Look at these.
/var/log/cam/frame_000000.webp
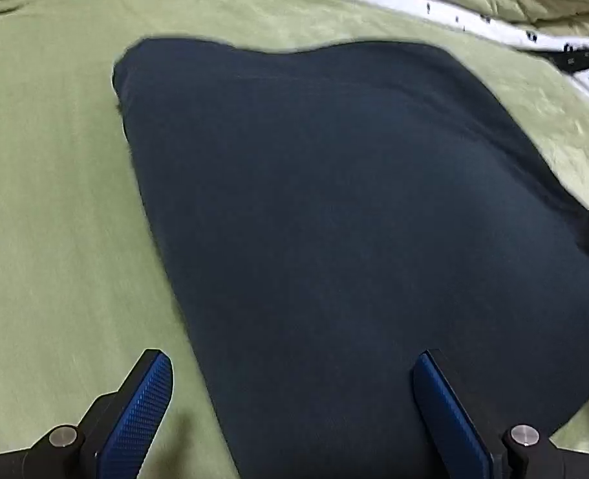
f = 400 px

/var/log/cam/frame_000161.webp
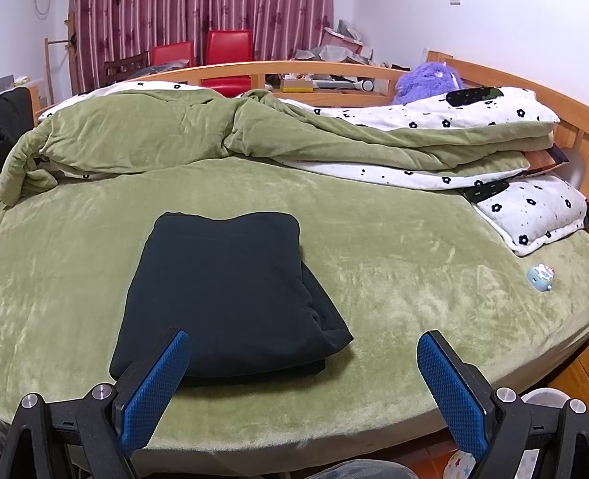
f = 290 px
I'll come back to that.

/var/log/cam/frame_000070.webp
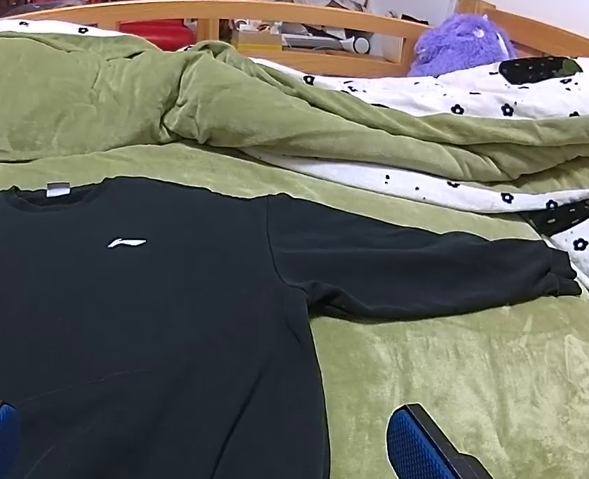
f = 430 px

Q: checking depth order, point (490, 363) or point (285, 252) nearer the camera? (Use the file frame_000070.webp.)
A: point (490, 363)
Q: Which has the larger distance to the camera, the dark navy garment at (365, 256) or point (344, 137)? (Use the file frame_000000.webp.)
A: Point (344, 137) is farther.
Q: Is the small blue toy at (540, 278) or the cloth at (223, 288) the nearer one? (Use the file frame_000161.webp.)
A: That would be the cloth.
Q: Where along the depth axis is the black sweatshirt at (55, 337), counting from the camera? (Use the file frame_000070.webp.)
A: Depth: 359 mm.
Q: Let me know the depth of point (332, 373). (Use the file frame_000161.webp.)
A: The camera is 331 mm from point (332, 373).
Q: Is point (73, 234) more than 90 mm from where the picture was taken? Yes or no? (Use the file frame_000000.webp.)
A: yes
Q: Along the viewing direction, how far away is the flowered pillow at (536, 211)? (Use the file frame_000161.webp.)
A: I'd say 527 mm.
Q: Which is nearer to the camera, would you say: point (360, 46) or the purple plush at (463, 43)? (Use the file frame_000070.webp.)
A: It's the purple plush at (463, 43).
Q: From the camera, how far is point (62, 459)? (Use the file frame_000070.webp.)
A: Close to 251 mm.
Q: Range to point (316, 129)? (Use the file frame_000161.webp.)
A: Looks like 806 mm.
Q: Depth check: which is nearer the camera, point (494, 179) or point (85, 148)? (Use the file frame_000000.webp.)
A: Point (494, 179).
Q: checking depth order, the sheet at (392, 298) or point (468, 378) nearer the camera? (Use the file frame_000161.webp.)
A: Point (468, 378) is closer.
